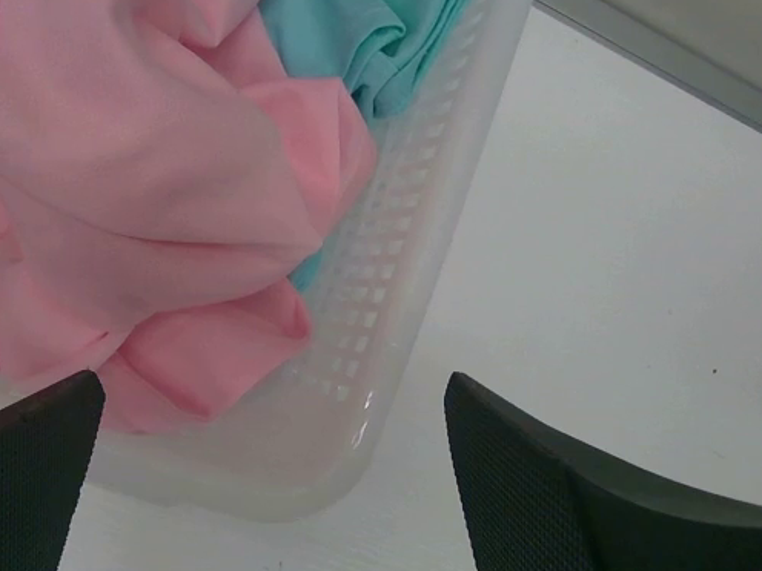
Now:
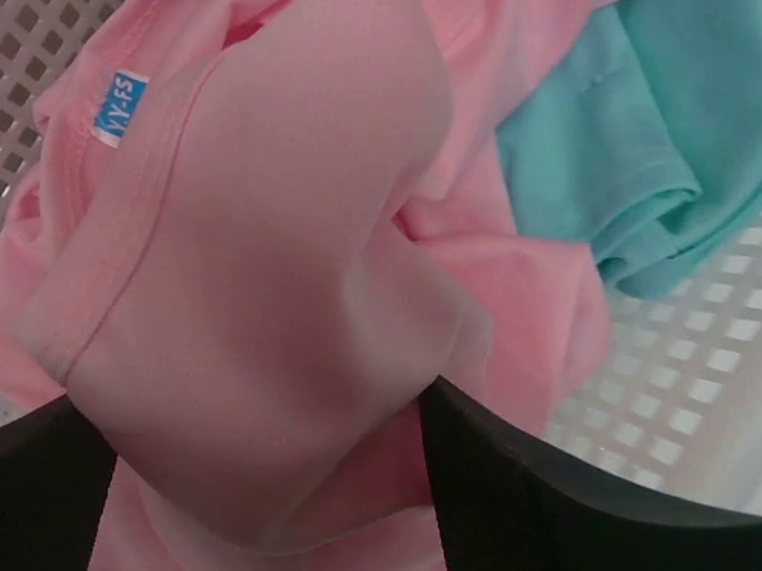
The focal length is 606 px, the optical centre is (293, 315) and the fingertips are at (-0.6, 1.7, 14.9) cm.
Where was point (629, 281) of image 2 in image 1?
[376, 104]
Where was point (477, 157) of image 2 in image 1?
[247, 27]
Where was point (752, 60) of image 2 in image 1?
out of view
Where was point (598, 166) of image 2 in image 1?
[338, 27]
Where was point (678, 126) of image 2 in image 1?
out of view
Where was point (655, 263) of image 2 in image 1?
[386, 82]
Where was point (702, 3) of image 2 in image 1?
out of view
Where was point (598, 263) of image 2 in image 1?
[351, 93]
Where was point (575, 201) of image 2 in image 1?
[330, 58]
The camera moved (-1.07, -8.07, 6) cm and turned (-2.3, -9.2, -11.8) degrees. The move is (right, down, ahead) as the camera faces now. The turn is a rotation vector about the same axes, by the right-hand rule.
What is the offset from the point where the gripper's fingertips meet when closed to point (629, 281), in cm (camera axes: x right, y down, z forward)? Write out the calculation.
Same point in image 1: (376, 104)
Lens distortion: small
Without the rotation = (376, 104) rotated by (2.3, 9.2, 11.8) degrees = (527, 100)
Shift in y = 100 - 281 = -181 px
Pixels from centre = 100 - 315 = -215 px
Depth = (focal length · move down - pixels from centre · move ahead) / shift = (606 · (-8.07) - (-215) · 6) / (-181) = (-4890.42 - (-1290)) / (-181) = -3600.42 / (-181) = 19.9 cm
Right of the camera = (x - centre x) · depth / focal length = (629 - 293) · 19.9 / 606 = 11.0 cm
Down from the camera = (y - centre y) · depth / focal length = (281 - 315) · 19.9 / 606 = -1.1 cm
From the fingertips = (right, down, depth) - fingertips = (11.0, -1.1, 19.9) - (-0.6, 1.7, 14.9) = (11.6, -2.8, 5.0) cm
If I closed now, would that point be between the fingertips? no
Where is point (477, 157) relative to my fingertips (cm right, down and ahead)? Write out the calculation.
Same point in image 1: (247, 27)
Lens distortion: small
Without the rotation = (247, 27) rotated by (2.3, 9.2, 11.8) degrees = (408, 1)
Shift in y = 1 - 157 = -156 px
Pixels from centre = 1 - 315 = -314 px
Depth = (focal length · move down - pixels from centre · move ahead) / shift = (606 · (-8.07) - (-314) · 6) / (-156) = (-4890.42 - (-1884)) / (-156) = -3006.42 / (-156) = 19.3 cm
Right of the camera = (x - centre x) · depth / focal length = (477 - 293) · 19.3 / 606 = 5.9 cm
Down from the camera = (y - centre y) · depth / focal length = (157 - 315) · 19.3 / 606 = -5.0 cm
From the fingertips = (right, down, depth) - fingertips = (5.9, -5.0, 19.3) - (-0.6, 1.7, 14.9) = (6.5, -6.7, 4.4) cm
If I closed now, would that point be between the fingertips? no
